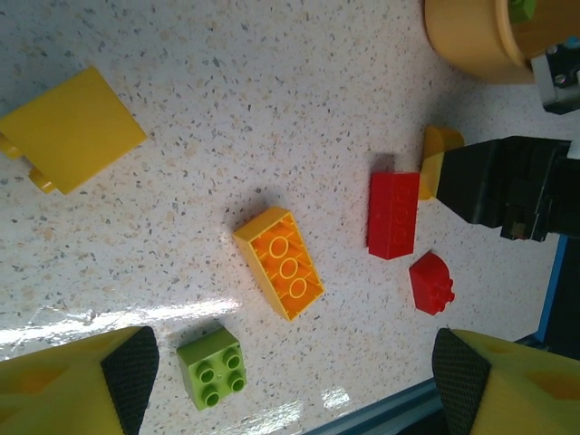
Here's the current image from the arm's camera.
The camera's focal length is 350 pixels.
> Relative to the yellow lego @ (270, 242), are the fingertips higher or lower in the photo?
lower
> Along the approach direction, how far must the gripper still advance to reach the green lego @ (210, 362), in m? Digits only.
0.068
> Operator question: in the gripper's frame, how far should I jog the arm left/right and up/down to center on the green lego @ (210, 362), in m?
left: 0.046 and down: 0.086
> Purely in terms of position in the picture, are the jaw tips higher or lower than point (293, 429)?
higher
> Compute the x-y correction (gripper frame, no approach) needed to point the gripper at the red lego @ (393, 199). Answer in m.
right: 0.071 and down: 0.032
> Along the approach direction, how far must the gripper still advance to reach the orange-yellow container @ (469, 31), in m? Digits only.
0.209
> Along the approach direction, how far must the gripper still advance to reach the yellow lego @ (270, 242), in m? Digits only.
0.103
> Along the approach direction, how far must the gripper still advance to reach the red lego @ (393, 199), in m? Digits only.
0.166
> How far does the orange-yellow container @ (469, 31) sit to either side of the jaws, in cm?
right: 12.0
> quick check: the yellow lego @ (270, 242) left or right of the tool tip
left
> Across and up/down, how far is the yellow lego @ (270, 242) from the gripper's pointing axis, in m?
left: 0.014 and down: 0.031
